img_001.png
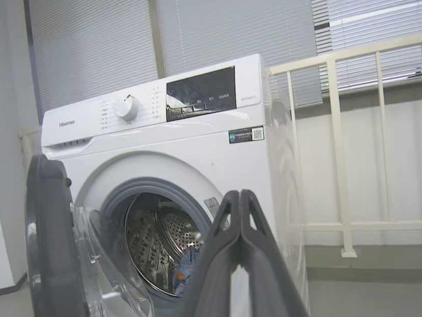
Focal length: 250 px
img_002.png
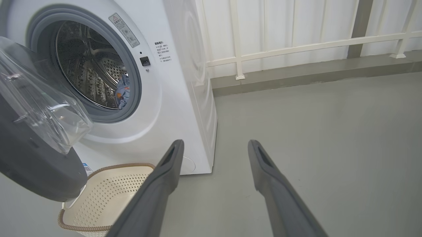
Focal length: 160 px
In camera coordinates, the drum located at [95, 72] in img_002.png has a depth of six hundred ninety-two millimetres.
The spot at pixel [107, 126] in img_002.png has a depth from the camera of five hundred thirty-five millimetres.
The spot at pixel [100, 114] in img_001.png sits five hundred fifty-four millimetres from the camera.
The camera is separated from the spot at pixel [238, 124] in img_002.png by eight hundred fifty-three millimetres.
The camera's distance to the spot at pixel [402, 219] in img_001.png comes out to one thousand eight millimetres.
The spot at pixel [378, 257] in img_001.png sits one thousand fifteen millimetres from the camera.
